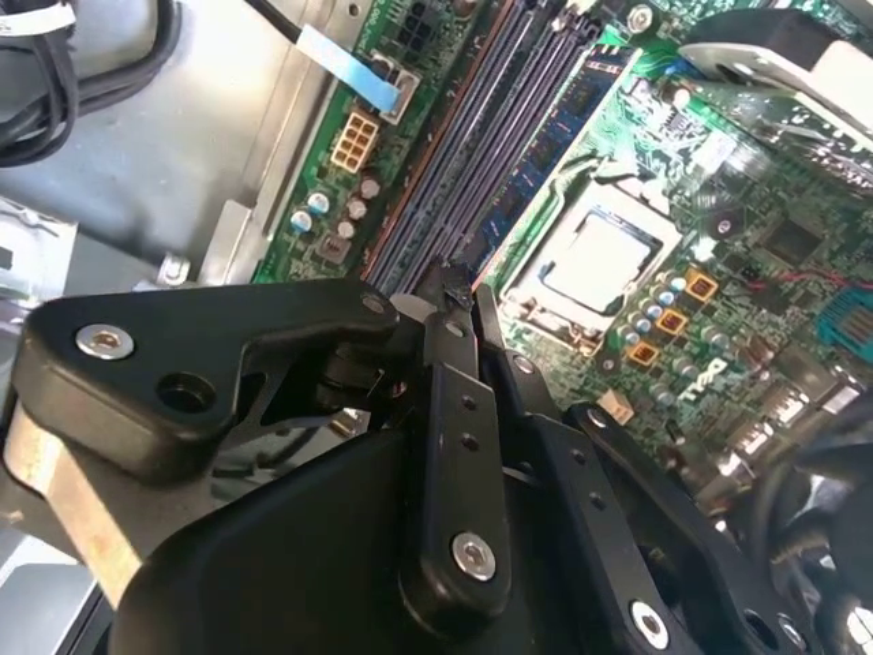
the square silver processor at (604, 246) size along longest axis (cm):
6.6
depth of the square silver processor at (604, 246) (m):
0.213
